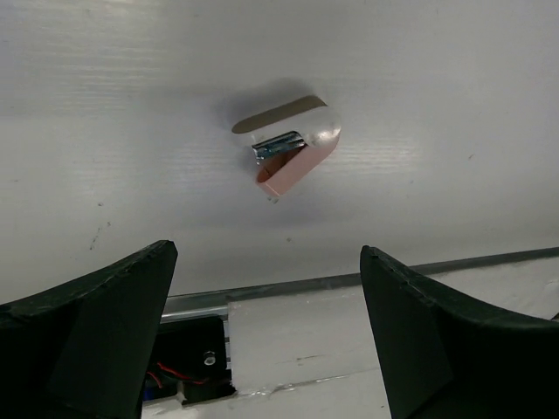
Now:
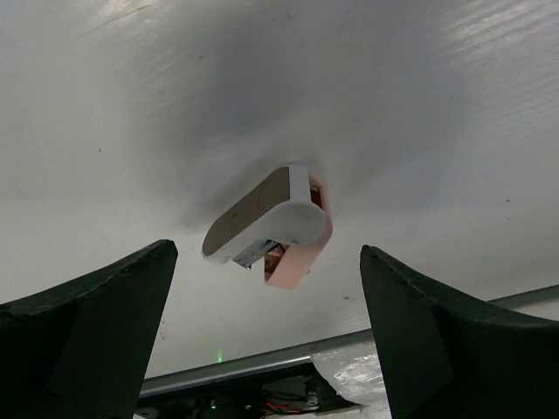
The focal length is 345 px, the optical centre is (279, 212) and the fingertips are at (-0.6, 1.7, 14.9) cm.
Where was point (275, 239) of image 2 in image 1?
[302, 135]
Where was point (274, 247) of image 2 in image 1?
[296, 142]
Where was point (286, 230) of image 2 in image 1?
[313, 130]
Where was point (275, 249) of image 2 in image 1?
[295, 144]
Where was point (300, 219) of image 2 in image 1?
[327, 125]
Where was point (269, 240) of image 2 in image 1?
[298, 134]
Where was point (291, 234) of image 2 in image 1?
[314, 135]
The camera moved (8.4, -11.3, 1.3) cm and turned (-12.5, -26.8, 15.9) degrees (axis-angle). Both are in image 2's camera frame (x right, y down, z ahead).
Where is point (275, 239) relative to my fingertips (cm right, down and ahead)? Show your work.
Same point in image 1: (302, 135)
Lens distortion: small
Without the rotation = (302, 135) rotated by (12.5, 26.8, -15.9) degrees = (450, 1)
Shift in y = 1 − 239 = -238 px
Pixels from centre = 1 − 212 = -211 px
Depth = (focal length × move down − pixels from centre × move ahead) / shift = (345 × (-11.3) − (-211) × 1.3) / (-238) = (-3898.5 − (-274.3)) / (-238) = -3624.2 / (-238) = 15.2 cm
Right of the camera = (x − centre x) × depth / focal length = (275 − 279) × 15.2 / 345 = -0.2 cm
Down from the camera = (y − centre y) × depth / focal length = (239 − 212) × 15.2 / 345 = 1.2 cm
Offset = (right, down, depth) − fingertips = (-0.2, 1.2, 15.2) − (-0.6, 1.7, 14.9) = (0.4, -0.5, 0.3) cm
Would closing now pinch that exact spot? maybe
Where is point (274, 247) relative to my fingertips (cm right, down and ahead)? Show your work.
Same point in image 1: (296, 142)
Lens distortion: small
Without the rotation = (296, 142) rotated by (12.5, 26.8, -15.9) degrees = (444, 14)
Shift in y = 14 − 247 = -233 px
Pixels from centre = 14 − 212 = -198 px
Depth = (focal length × move down − pixels from centre × move ahead) / shift = (345 × (-11.3) − (-198) × 1.3) / (-233) = (-3898.5 − (-257.4)) / (-233) = -3641.1 / (-233) = 15.6 cm
Right of the camera = (x − centre x) × depth / focal length = (274 − 279) × 15.6 / 345 = -0.2 cm
Down from the camera = (y − centre y) × depth / focal length = (247 − 212) × 15.6 / 345 = 1.6 cm
Offset = (right, down, depth) − fingertips = (-0.2, 1.6, 15.6) − (-0.6, 1.7, 14.9) = (0.4, -0.1, 0.7) cm
Would closing now pinch that exact spot? yes
